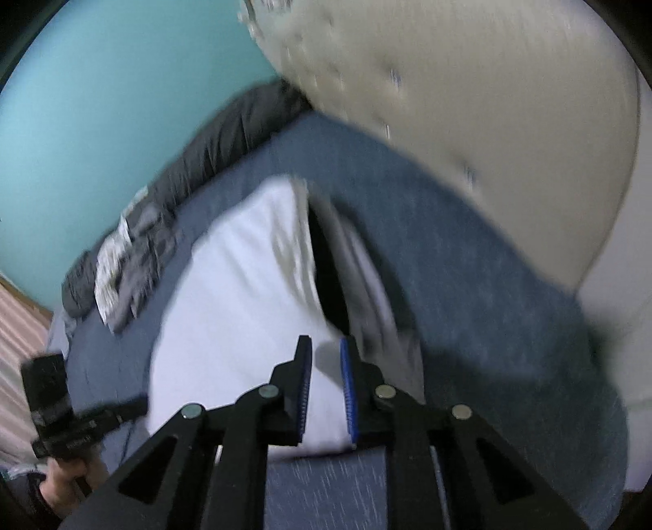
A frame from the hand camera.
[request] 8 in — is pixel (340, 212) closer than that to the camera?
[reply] no
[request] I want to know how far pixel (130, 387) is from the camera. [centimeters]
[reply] 42.1 cm
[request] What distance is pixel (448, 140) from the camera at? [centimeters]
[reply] 19.8 cm
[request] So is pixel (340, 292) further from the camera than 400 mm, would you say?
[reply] no
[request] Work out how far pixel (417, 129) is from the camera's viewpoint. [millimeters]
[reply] 241 mm
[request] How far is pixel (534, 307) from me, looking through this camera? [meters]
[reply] 0.150 m
